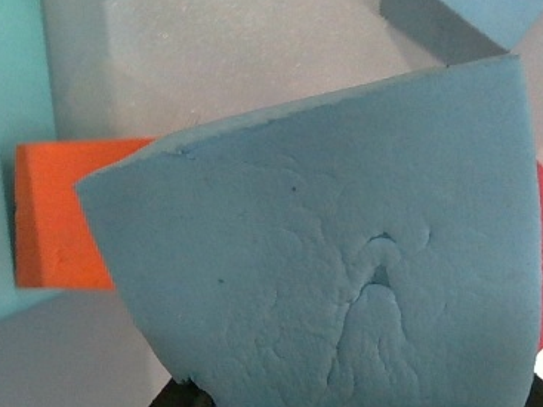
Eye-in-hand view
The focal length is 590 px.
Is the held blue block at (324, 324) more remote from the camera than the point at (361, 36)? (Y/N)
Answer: N
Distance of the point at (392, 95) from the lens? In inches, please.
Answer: 3.0 inches
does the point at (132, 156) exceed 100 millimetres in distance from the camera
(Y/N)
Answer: N
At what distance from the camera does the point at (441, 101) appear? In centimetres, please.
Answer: 7.5 centimetres
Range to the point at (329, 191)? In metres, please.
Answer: 0.079 metres
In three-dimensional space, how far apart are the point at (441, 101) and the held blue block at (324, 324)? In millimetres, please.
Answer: 34 millimetres
